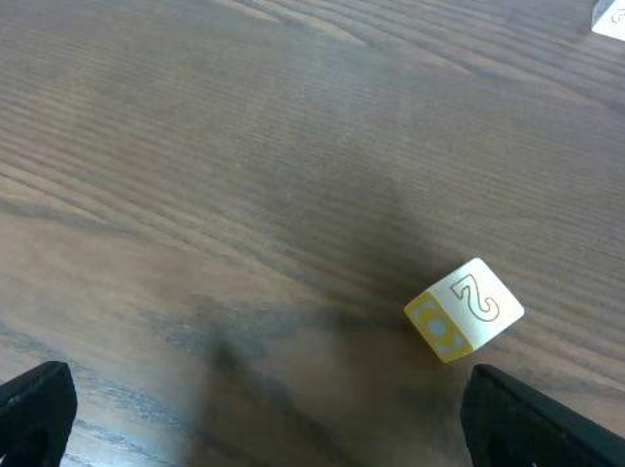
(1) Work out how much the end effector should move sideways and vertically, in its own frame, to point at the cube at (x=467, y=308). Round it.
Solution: It's 8 cm right and 3 cm down in the gripper's frame.
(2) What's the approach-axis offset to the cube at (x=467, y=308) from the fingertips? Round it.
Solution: Around 7 cm to go.
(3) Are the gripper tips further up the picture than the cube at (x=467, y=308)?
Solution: No.
